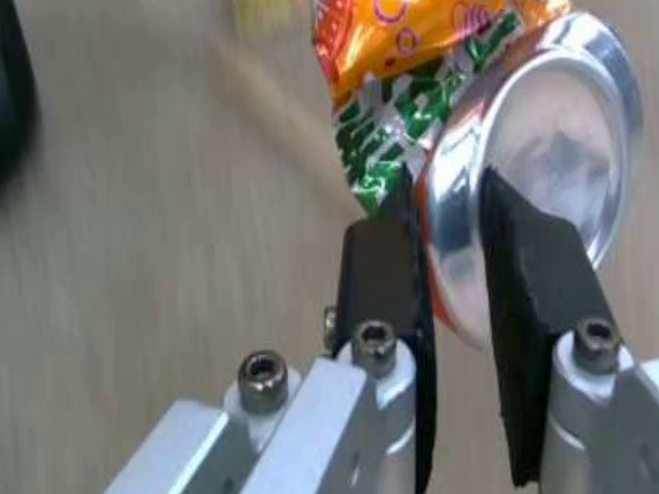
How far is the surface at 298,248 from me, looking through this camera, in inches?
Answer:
Approx. 18.0in.
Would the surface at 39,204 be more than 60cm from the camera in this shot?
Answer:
Nope.
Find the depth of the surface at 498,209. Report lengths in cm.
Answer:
Approx. 11.9cm.
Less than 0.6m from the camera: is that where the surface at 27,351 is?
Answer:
Yep.
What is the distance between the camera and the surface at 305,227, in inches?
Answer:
Approx. 18.5in.
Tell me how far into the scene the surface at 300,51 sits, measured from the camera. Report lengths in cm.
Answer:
Approx. 59.3cm.
